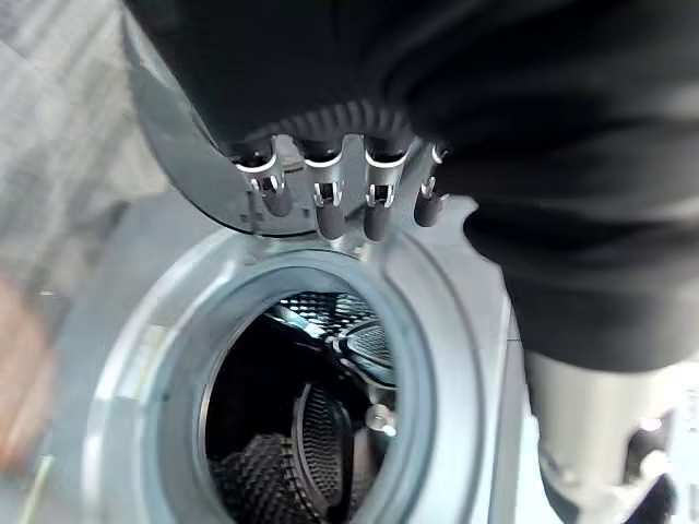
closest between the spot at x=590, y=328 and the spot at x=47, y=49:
spot at x=590, y=328
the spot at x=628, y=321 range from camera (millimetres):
62
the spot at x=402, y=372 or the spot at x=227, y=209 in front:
spot at x=402, y=372
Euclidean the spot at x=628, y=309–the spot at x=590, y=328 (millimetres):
7
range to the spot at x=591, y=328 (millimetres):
65
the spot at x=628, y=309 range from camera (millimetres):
61
